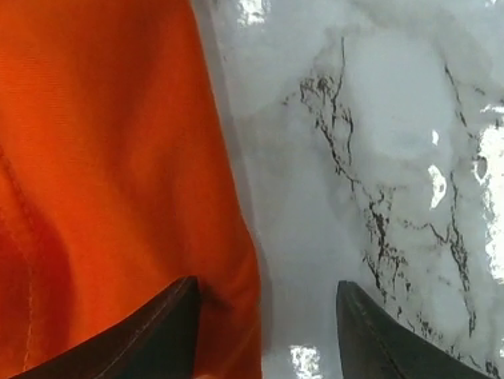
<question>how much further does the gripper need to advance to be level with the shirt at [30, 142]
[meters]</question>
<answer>0.023 m</answer>
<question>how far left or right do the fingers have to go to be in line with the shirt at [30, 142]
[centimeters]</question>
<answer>6.0 cm left</answer>
